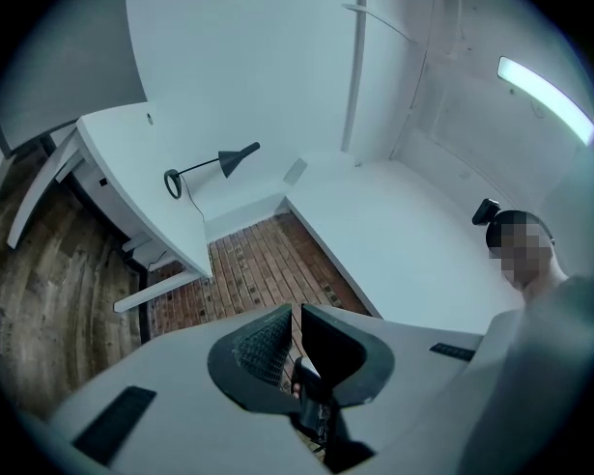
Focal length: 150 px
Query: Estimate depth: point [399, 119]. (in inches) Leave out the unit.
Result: 44.4
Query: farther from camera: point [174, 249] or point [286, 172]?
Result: point [286, 172]
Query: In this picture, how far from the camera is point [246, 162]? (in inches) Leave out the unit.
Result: 34.1
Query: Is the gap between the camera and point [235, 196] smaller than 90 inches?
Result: yes
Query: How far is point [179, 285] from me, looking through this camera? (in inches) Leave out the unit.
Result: 23.2
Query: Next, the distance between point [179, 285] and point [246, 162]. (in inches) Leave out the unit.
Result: 32.6
